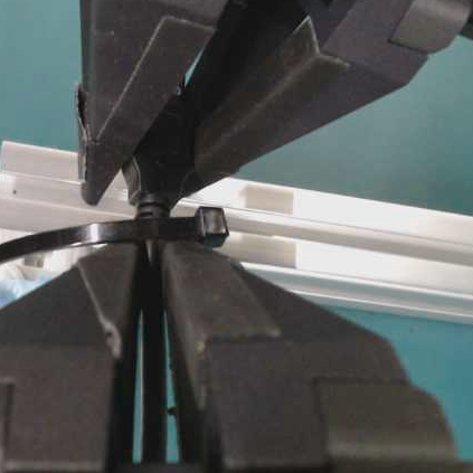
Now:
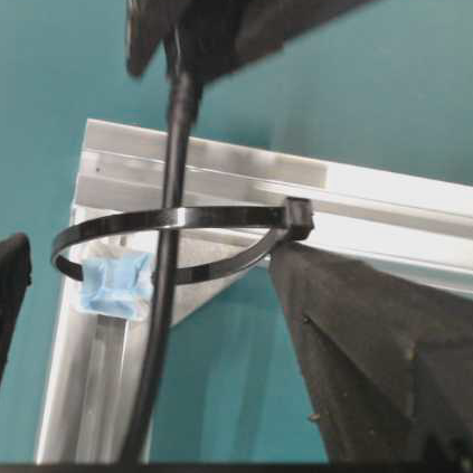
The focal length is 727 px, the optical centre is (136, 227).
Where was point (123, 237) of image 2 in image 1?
[39, 258]
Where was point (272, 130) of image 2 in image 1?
hidden
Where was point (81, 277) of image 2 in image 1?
out of view
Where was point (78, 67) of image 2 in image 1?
[1, 89]
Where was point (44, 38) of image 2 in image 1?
out of view
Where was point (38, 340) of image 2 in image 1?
out of view
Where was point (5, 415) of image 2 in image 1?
out of view
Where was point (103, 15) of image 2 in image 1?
[26, 36]
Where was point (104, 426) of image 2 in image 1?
hidden
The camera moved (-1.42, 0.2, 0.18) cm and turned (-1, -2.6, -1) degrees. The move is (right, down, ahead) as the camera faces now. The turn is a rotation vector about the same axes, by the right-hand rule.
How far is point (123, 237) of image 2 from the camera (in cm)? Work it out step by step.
In image 1: (39, 258)
Lens distortion: small
Corrected for the turn = (39, 258) rotated by (1, 2.6, 1) degrees = (72, 244)
Shift in x = 72 - 123 = -51 px
Pixels from centre = 72 - 136 = -64 px
Depth = (focal length * move right - pixels from centre * move ahead) / shift = (727 * (-1.42) - (-64) * 0.18) / (-51) = (-1032.34 - (-11.52)) / (-51) = -1020.82 / (-51) = 20.0 cm
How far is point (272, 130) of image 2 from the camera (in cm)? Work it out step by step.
In image 1: hidden, so can't triangulate
Depth ≈ 24.6 cm
